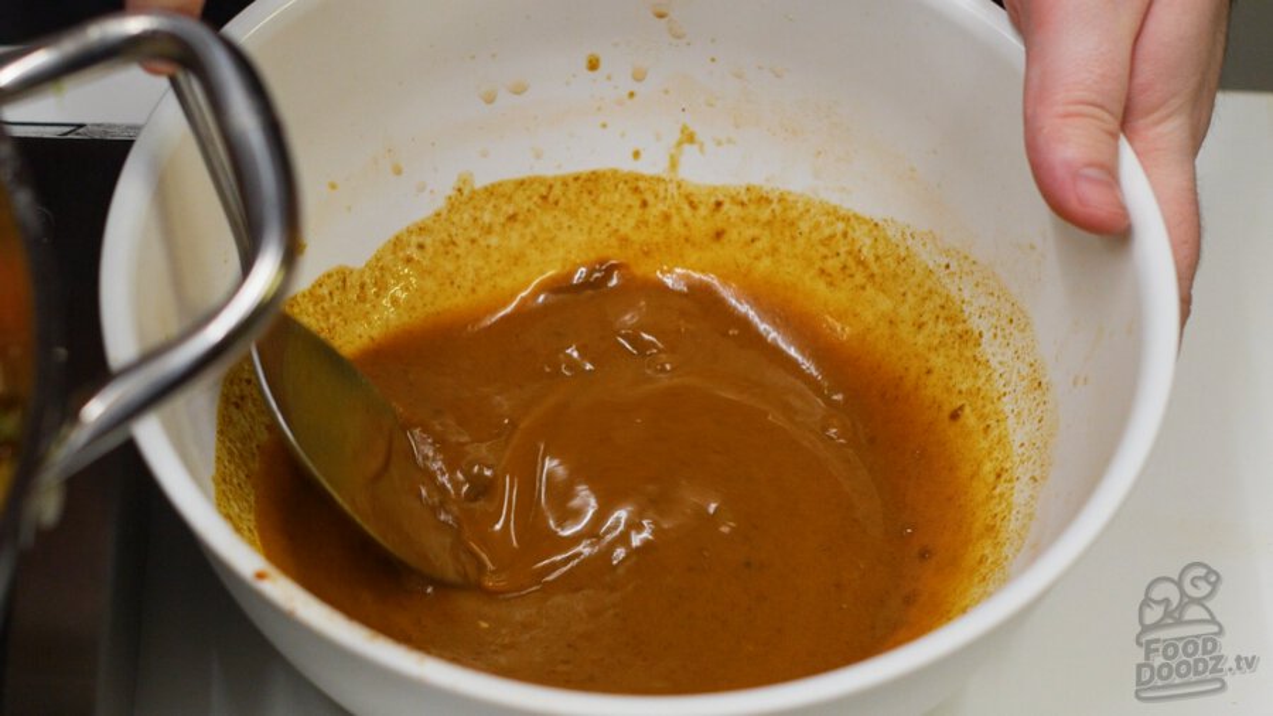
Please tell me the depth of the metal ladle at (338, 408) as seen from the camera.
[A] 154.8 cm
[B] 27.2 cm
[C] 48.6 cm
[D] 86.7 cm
C
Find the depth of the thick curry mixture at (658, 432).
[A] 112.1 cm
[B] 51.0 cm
B
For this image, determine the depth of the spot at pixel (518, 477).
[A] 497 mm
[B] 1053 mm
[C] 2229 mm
A
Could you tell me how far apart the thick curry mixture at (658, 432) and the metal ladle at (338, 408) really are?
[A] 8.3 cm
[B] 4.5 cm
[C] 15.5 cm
A
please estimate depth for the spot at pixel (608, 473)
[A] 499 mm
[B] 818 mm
A
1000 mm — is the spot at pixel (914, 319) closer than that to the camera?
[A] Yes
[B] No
A
